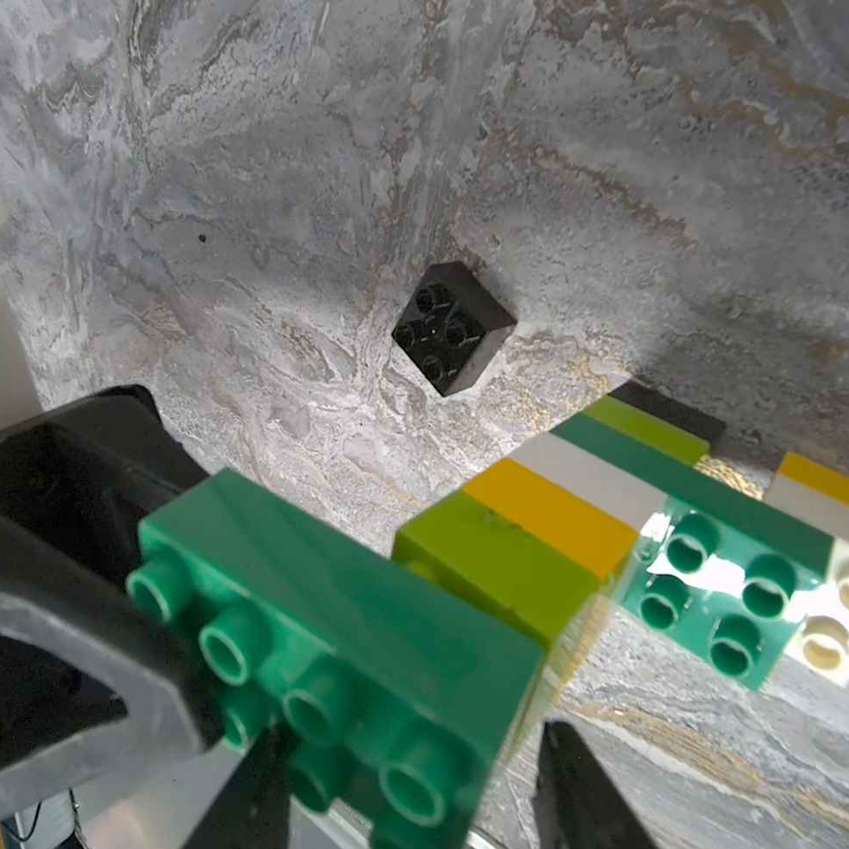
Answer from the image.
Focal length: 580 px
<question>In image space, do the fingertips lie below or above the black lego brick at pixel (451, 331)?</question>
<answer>The fingertips appear below the black lego brick at pixel (451, 331) in the shot.</answer>
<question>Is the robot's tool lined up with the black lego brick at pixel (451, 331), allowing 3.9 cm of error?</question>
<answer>Yes</answer>
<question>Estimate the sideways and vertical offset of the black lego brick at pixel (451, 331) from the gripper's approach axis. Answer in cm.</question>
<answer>It's 0.8 cm right and 2.5 cm up in the gripper's frame.</answer>
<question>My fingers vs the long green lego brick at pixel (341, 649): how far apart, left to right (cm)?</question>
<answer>Something like 1.2 cm left.</answer>
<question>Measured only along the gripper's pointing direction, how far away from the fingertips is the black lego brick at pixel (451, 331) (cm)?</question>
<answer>I'd say 13.1 cm.</answer>
